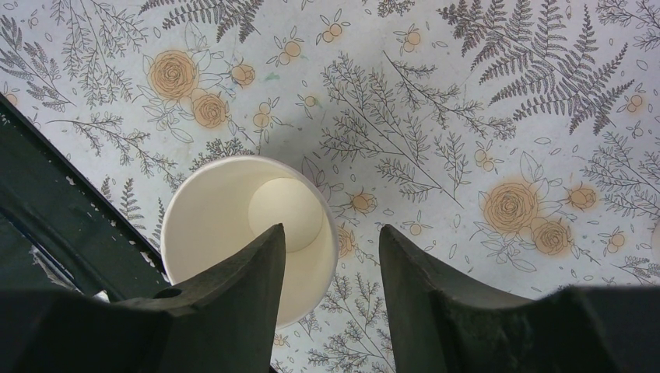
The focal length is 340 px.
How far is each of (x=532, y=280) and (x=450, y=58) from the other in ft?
0.623

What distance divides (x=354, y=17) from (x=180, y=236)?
0.205 meters

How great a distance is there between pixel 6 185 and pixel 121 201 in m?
0.098

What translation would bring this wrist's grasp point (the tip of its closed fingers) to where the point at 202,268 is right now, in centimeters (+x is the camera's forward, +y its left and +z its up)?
(3.4, 7.1, -2.5)

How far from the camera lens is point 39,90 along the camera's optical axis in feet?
0.901

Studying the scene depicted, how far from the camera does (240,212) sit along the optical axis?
24.4 cm

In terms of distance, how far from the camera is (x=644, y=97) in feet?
0.842

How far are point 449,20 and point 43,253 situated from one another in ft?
1.259

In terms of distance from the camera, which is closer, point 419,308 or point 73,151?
point 419,308

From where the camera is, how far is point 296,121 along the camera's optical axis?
0.268m

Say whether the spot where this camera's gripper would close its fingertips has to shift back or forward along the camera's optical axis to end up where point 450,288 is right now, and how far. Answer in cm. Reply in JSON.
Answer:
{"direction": "back", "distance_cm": 7.2}

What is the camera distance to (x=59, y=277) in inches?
11.09

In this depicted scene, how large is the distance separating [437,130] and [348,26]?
0.354 ft

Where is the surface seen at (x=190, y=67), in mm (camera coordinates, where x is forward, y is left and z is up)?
(268, 115, 99)

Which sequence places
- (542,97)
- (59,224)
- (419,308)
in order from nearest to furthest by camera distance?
(419,308) < (542,97) < (59,224)

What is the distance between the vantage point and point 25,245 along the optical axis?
0.281 metres

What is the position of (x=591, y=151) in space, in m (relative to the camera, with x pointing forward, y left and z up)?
(0.261, -0.202, 0.030)

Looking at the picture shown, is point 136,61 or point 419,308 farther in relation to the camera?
point 136,61

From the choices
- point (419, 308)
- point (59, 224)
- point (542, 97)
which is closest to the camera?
point (419, 308)

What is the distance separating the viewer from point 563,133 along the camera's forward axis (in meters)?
0.261

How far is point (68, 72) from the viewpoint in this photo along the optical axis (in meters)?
0.273

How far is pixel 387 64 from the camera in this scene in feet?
0.861

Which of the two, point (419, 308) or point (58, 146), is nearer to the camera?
point (419, 308)

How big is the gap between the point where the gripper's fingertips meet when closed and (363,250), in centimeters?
13.1

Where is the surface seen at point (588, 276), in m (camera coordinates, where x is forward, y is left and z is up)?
(0.268, -0.206, -0.069)

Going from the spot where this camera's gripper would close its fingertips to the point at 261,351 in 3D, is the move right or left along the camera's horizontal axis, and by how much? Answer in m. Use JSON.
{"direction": "left", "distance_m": 0.021}

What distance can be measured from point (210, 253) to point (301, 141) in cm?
11.6
